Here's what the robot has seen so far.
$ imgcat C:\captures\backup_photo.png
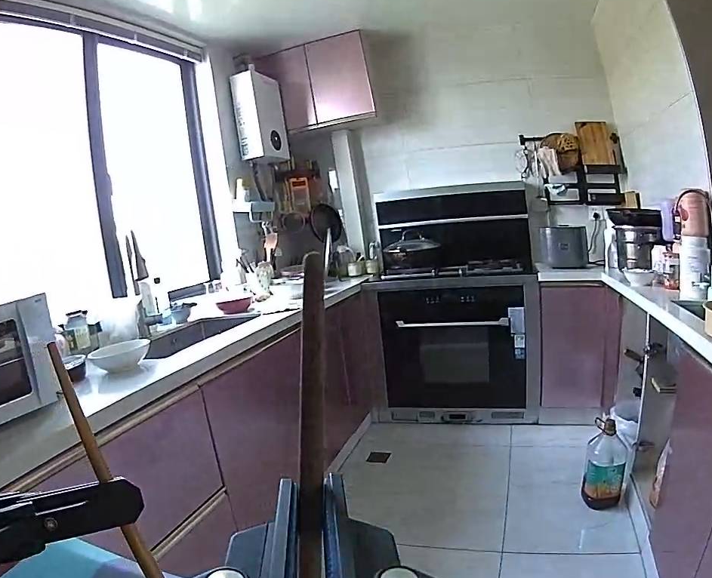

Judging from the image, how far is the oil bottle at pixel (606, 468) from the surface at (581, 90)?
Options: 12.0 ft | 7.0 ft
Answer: 7.0 ft
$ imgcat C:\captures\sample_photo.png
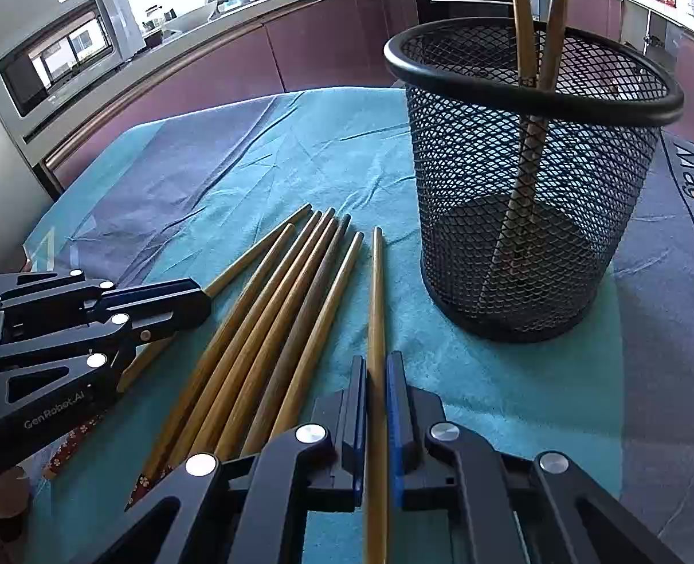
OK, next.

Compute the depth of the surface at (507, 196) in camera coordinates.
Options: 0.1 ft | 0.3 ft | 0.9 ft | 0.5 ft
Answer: 0.3 ft
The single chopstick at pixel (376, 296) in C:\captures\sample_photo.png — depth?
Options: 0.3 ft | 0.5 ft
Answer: 0.5 ft
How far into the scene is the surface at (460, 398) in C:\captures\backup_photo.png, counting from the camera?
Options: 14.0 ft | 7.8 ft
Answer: 7.8 ft
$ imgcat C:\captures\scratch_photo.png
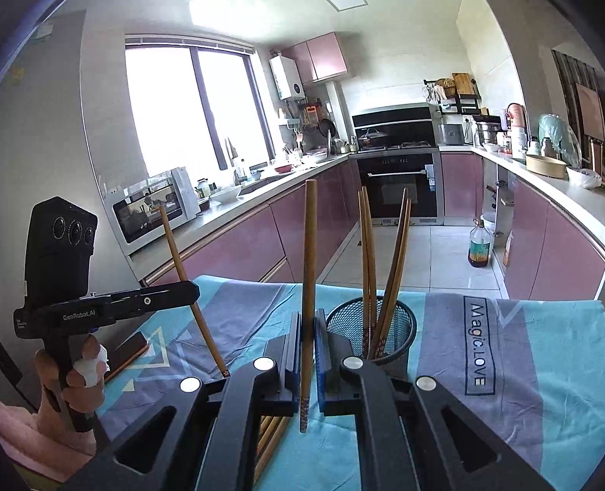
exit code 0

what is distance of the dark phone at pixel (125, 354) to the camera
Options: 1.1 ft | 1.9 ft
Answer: 1.1 ft
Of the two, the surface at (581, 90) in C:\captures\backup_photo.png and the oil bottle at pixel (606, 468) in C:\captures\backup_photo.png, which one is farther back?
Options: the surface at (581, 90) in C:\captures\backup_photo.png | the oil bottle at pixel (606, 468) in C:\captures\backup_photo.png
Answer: the surface at (581, 90) in C:\captures\backup_photo.png
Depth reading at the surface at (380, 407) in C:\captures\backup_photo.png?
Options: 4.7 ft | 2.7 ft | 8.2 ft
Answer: 8.2 ft
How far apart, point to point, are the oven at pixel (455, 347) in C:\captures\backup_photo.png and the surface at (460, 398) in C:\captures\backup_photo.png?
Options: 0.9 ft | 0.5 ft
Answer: 0.9 ft
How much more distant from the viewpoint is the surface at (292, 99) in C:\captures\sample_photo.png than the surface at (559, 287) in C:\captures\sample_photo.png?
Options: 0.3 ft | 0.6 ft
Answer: 0.6 ft
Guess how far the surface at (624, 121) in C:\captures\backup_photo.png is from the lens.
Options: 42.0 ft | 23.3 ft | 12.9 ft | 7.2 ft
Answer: 7.2 ft
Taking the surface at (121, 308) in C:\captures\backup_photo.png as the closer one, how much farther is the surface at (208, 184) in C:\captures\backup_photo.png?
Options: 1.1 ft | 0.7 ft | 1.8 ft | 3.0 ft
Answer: 3.0 ft
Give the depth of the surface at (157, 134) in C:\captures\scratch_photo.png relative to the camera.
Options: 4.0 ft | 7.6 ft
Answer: 4.0 ft
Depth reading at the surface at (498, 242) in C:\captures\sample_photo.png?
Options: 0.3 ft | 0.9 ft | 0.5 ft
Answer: 0.3 ft
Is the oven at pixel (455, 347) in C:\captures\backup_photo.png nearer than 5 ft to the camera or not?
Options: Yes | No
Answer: No
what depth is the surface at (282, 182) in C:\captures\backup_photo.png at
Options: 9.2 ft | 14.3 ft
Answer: 9.2 ft
